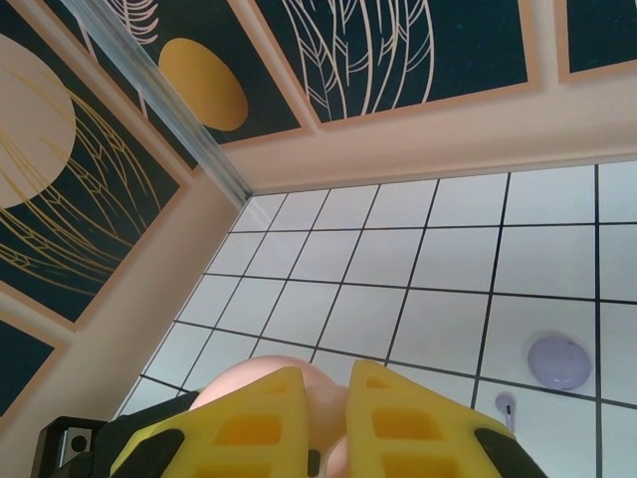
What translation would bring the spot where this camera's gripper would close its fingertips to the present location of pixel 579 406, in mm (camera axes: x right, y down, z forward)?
(225, 108, 245)

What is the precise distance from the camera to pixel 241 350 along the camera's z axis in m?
0.566

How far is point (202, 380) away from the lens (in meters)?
0.563

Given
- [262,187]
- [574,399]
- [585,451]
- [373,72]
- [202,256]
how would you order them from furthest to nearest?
[262,187] → [202,256] → [373,72] → [574,399] → [585,451]

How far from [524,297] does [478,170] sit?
0.226 m

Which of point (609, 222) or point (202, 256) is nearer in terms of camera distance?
point (609, 222)

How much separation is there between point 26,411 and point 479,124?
0.764 metres

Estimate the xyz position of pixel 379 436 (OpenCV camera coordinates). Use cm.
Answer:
(1.0, 3.1, 6.2)

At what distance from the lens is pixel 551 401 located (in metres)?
0.350

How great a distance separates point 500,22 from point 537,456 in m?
0.441

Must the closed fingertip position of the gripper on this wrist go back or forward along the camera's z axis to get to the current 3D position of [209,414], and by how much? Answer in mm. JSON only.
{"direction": "back", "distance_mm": 25}

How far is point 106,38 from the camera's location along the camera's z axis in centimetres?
64.0

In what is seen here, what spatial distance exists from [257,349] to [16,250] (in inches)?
14.67

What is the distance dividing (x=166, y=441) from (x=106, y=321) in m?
0.686

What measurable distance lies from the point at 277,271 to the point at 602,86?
1.618 feet

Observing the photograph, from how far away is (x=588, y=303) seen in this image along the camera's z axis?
0.389m

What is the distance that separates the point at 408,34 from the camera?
48.5 centimetres

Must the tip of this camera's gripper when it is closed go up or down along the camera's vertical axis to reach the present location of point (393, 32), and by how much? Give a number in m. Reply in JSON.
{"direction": "up", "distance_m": 0.298}

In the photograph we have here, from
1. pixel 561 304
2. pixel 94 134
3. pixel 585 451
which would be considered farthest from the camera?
pixel 94 134

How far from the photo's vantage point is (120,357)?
2.203 feet

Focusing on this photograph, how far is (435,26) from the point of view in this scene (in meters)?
0.465

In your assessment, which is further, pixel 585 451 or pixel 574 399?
pixel 574 399

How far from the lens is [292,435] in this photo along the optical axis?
0.062 metres

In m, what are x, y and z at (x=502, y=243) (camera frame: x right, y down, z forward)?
(0.225, 0.000, 0.479)

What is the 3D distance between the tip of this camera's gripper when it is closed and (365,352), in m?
0.394

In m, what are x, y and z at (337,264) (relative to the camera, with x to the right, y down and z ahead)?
(0.029, 0.032, 0.587)

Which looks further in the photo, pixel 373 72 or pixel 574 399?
pixel 373 72
